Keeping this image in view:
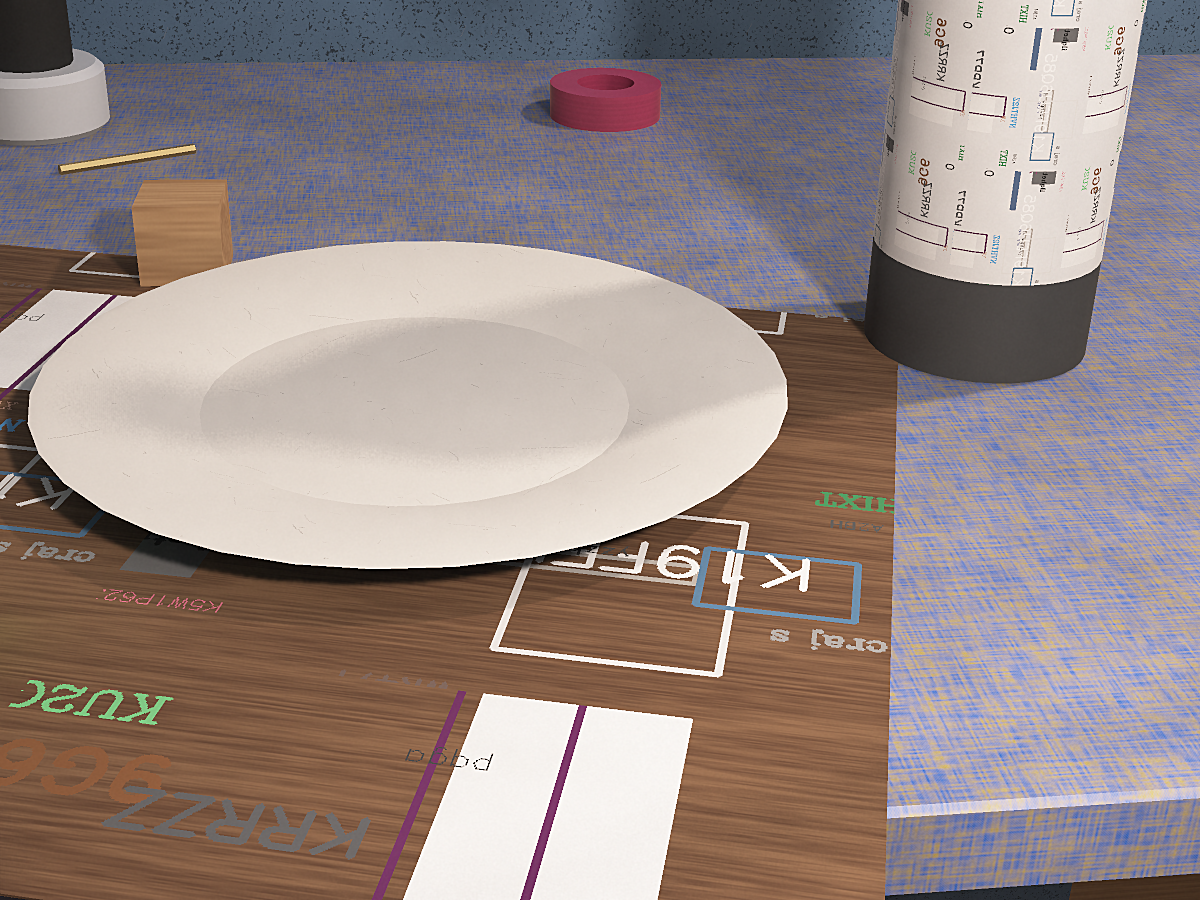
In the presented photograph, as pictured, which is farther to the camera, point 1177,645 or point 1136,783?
point 1177,645

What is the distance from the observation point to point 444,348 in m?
0.639

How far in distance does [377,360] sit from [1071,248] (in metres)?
0.262

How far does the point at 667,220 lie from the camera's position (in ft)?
2.578

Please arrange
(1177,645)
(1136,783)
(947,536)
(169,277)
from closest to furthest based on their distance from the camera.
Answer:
(1136,783)
(1177,645)
(947,536)
(169,277)

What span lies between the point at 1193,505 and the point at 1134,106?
1.618ft

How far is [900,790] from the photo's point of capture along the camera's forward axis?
419 mm

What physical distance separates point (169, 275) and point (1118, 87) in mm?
384

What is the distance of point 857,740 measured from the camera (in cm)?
43.5

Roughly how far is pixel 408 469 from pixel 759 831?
201 mm

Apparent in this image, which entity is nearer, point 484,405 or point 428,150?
point 484,405

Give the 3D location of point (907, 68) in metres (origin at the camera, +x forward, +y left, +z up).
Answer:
(0.605, -0.112, 0.139)

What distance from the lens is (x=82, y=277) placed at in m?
0.704

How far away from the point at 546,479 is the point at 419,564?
0.267 feet

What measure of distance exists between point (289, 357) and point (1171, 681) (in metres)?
0.337

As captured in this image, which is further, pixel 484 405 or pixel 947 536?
pixel 484 405

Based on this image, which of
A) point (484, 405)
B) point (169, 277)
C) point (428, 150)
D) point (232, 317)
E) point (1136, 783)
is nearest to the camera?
point (1136, 783)

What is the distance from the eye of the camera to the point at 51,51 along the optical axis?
0.860 meters

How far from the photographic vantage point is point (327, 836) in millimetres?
398

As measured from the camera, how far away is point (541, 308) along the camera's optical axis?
2.186 ft

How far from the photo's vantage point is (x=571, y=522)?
50.6 centimetres

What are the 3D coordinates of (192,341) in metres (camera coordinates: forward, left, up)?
(0.626, 0.153, 0.041)

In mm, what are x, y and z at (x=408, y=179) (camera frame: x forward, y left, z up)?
(830, 96, 135)
